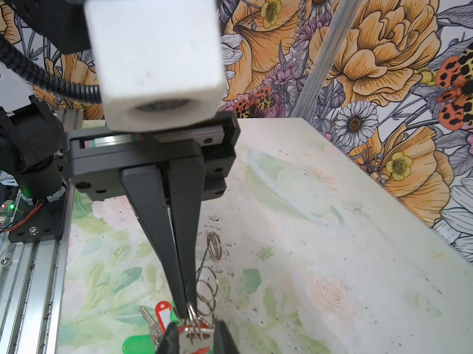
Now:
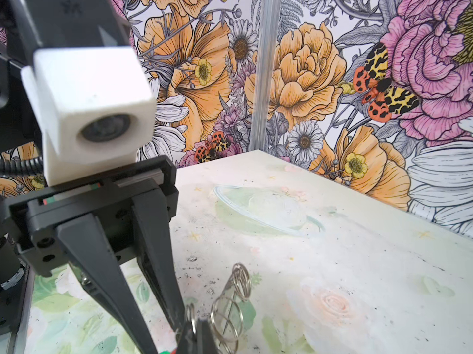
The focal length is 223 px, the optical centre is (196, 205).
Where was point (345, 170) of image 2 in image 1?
[385, 168]
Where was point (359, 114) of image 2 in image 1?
[427, 113]
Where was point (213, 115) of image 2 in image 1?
[266, 67]
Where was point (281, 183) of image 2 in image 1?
[315, 164]
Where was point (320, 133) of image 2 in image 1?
[375, 120]
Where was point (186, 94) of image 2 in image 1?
[244, 34]
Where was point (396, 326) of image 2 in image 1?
[378, 326]
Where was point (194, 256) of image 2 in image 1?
[217, 216]
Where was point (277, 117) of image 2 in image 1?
[335, 87]
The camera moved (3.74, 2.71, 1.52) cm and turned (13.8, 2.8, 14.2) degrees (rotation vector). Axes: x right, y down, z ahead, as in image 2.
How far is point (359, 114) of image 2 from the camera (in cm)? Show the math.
Same point in image 1: (427, 113)
Lens distortion: small, but non-square pixels can throw off triangulation
Estimated depth ≈ 54.9 cm
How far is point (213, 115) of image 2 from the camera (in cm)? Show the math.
Same point in image 1: (266, 67)
Lens distortion: small, but non-square pixels can throw off triangulation
Estimated depth ≈ 75.3 cm
